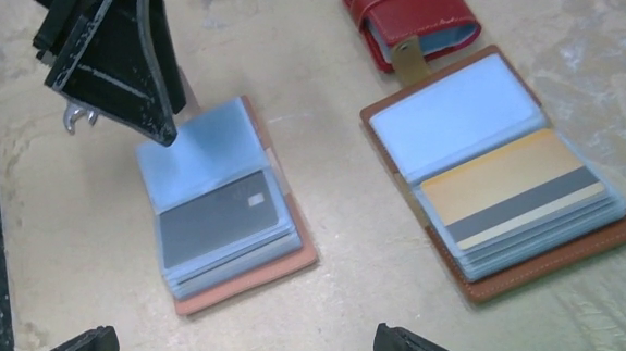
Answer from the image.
From this vantage point, how far off is the card holder at pixel (620, 233)? -> about 26.2 cm
Let me know the length of the VIP credit card at pixel (507, 189). -> about 8.8 cm
How far back from the lens is the VIP credit card at pixel (507, 189)? -> about 28.0 cm
